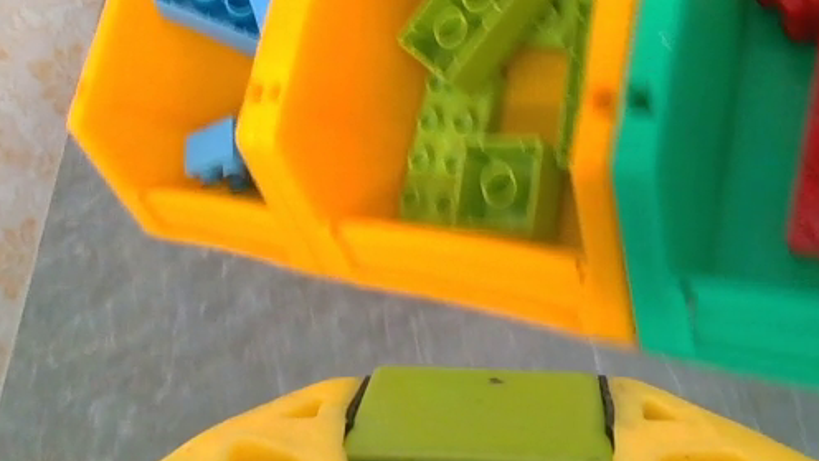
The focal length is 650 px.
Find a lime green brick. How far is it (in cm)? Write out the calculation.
Location: (511, 174)
Edges: (459, 182), (558, 189)
Apparent span = sqrt((558 - 459)**2 + (189 - 182)**2) = 99 px
True span ~ 3.5 cm
Depth = focal length * true span / apparent span = 650 * 3.5 / 99 = 23.0 cm
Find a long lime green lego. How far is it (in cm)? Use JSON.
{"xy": [471, 22], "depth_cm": 22.9}
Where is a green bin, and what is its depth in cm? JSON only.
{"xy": [709, 144], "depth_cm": 18.3}
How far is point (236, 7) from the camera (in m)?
0.29
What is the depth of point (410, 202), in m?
0.26
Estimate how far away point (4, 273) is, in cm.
46.6
